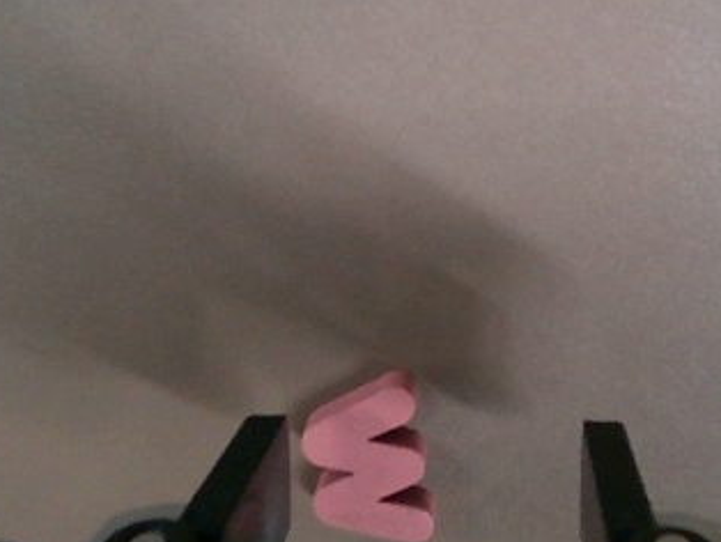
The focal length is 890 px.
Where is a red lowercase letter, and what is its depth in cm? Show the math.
Location: (373, 465)
Edge pixels: (353, 389), (377, 539)
Apparent size = sqrt((377 - 353)^2 + (539 - 389)^2) = 152 px
Physical size ≈ 3.2 cm
Distance from the camera = focal length * physical size / apparent size = 890 * 3.2 / 152 = 18.7 cm
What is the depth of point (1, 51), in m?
0.17
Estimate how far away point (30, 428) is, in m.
0.18
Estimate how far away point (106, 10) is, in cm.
16.6
